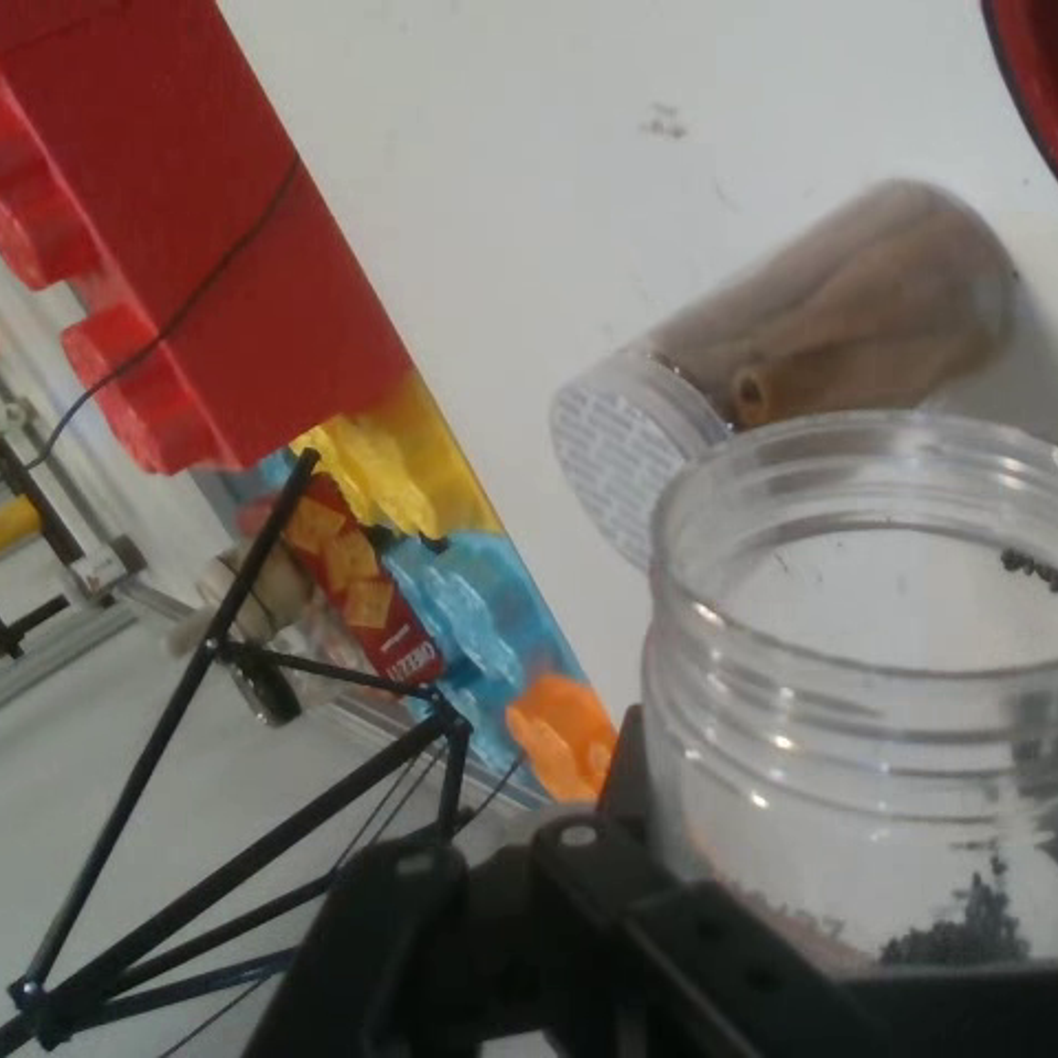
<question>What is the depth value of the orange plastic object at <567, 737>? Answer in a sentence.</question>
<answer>The orange plastic object at <567, 737> has a depth from the camera of 106.1cm.</answer>
